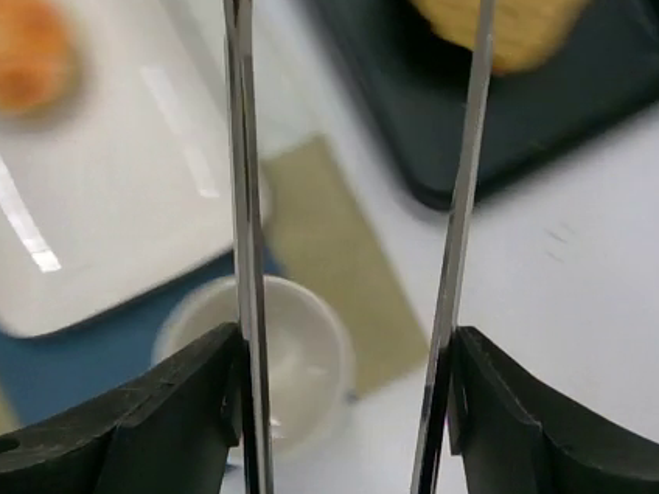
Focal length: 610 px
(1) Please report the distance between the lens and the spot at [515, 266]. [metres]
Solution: Around 0.389 m
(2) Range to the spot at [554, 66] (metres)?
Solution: Around 0.401 m
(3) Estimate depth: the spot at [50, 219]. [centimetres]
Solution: Around 32.7 cm
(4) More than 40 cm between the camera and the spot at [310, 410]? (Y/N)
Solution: N
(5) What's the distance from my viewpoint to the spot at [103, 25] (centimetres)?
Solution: Around 33.9 cm
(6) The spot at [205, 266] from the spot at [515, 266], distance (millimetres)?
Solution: Around 194 mm
